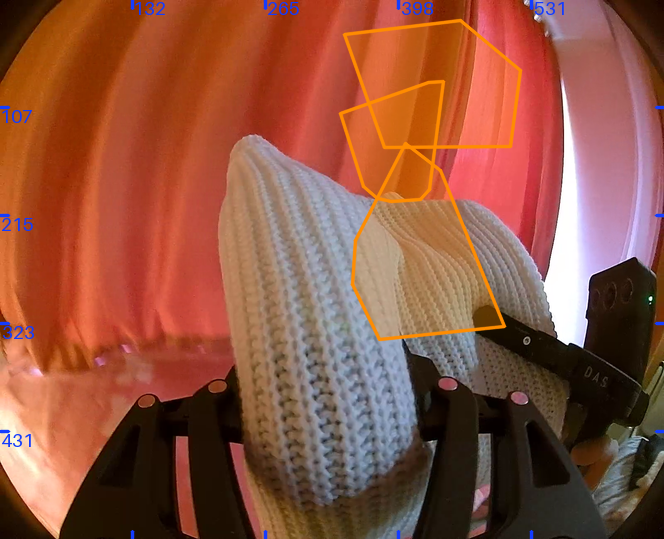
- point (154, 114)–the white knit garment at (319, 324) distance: 18.2 inches
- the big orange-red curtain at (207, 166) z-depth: 15.8 inches
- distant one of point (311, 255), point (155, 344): point (155, 344)
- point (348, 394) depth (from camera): 2.9 inches
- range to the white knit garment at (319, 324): 3.3 inches
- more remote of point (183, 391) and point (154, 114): point (183, 391)
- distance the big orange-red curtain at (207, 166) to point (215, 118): 3.5 inches
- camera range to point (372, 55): 15.5 inches
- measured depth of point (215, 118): 14.2 inches
